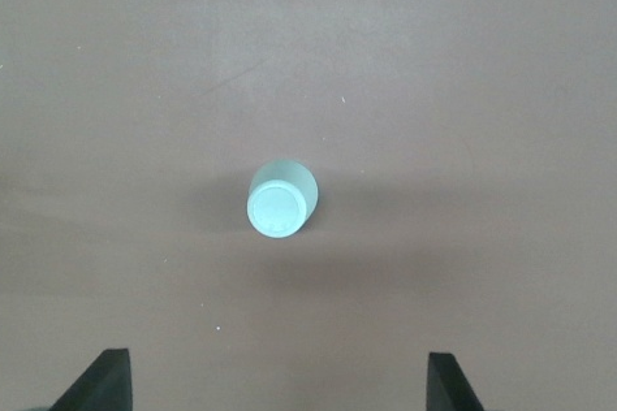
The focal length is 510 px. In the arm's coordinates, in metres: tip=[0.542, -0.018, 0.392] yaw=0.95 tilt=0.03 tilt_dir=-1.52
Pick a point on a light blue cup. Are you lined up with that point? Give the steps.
Light blue cup: pixel (284, 189)
Spot straight below the gripper: (313, 191)
Gap right in the image ≈ -0.025 m
Gap up in the image ≈ 0.011 m
Image right, in the arm's axes = (cos(yaw), sin(yaw)) = (cos(0.95), sin(0.95)) = (0.582, 0.813)
Image up, in the arm's axes = (-sin(yaw), cos(yaw)) = (-0.813, 0.582)
Move = gap right × image right + gap up × image up = -0.025 × (0.582, 0.813) + 0.011 × (-0.813, 0.582) = (-0.023, -0.014) m
New position = tip + move = (0.542, -0.018) + (-0.023, -0.014) = (0.519, -0.032) m
Distance to move = √((-0.023)² + (-0.014)²) = 0.027 m
Lined up (within 0.02 m)? 0.027 ≥ 0.02, so no
